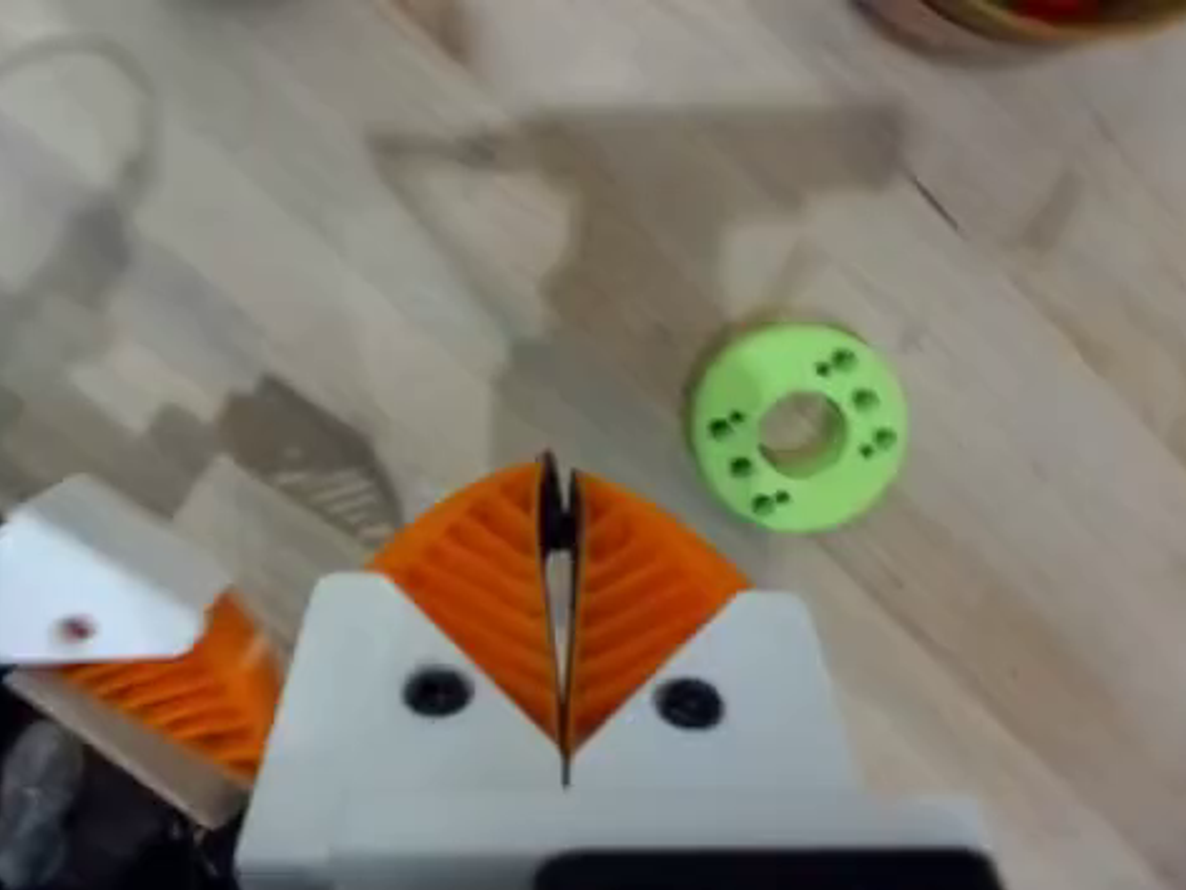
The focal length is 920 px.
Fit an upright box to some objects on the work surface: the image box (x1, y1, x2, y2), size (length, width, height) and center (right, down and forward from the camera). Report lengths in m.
- lime green ring: [686, 324, 910, 533]; [0.092, 0.086, 0.022]; [0.086, -0.010, 0.403] m

